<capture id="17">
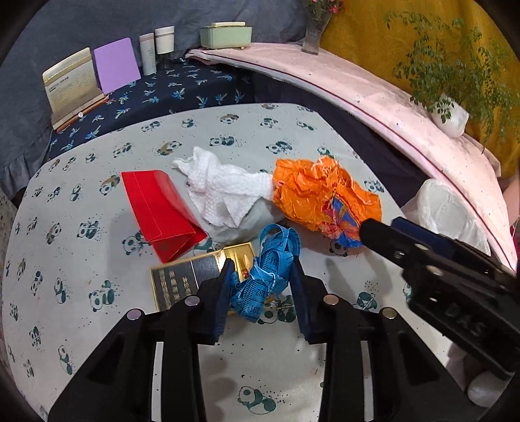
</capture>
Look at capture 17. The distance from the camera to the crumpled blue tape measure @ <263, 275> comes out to 11.4 cm.
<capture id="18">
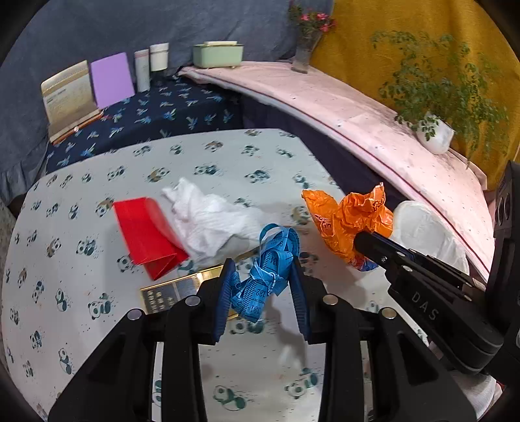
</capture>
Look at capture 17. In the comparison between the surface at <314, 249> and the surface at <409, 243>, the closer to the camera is the surface at <409, 243>.
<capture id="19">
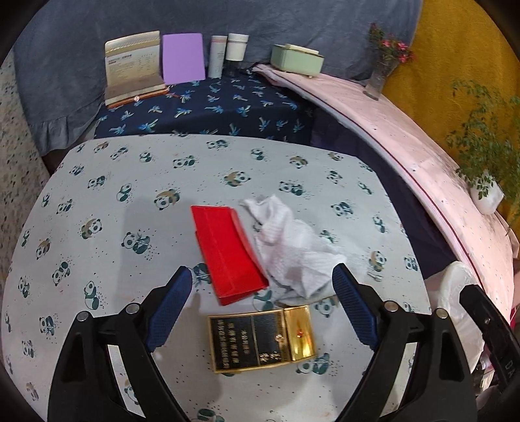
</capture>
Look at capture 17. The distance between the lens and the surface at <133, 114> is 38.8 cm.
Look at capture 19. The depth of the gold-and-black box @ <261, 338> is 14.8 cm.
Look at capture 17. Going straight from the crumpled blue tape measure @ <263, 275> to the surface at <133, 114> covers 50.7 cm.
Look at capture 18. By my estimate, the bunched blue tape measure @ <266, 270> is 10.7 cm from the camera.
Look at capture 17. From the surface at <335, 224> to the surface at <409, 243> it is 7.5 cm.
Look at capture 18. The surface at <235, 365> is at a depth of 14.7 cm.
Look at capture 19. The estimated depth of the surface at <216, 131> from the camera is 51.2 cm.
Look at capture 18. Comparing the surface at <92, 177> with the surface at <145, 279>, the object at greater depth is the surface at <92, 177>.
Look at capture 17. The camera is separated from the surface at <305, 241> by 19.3 cm.
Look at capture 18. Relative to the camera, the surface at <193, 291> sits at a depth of 17.4 cm.
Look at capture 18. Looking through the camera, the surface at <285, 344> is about 16.6 cm away.
